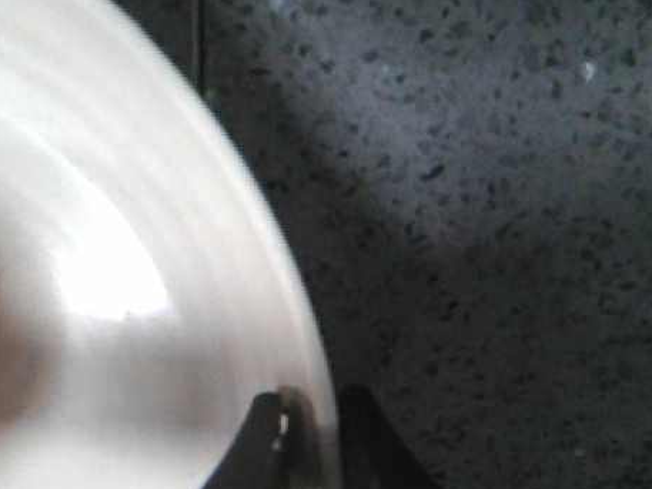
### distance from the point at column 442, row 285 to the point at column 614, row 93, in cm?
The distance separating the point at column 442, row 285 and the point at column 614, row 93 is roughly 4.4 centimetres.

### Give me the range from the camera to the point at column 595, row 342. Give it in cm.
The estimated depth of the point at column 595, row 342 from the camera is 13.0 centimetres.

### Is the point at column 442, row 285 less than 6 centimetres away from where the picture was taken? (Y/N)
N.

